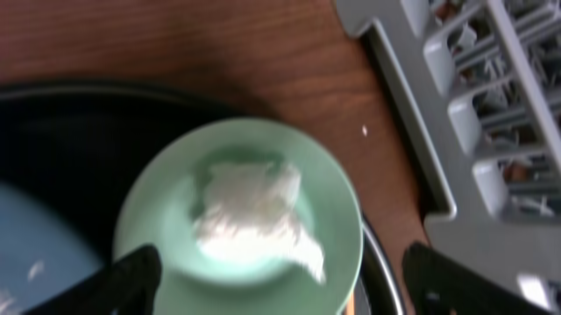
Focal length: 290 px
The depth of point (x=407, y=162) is 226 millimeters.
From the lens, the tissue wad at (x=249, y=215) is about 153 millimeters away.
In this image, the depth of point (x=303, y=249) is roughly 160 millimeters.
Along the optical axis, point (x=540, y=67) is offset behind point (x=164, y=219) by 118 millimeters.
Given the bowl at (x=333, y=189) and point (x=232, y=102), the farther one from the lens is point (x=232, y=102).
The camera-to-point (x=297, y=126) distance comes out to 206 millimeters.
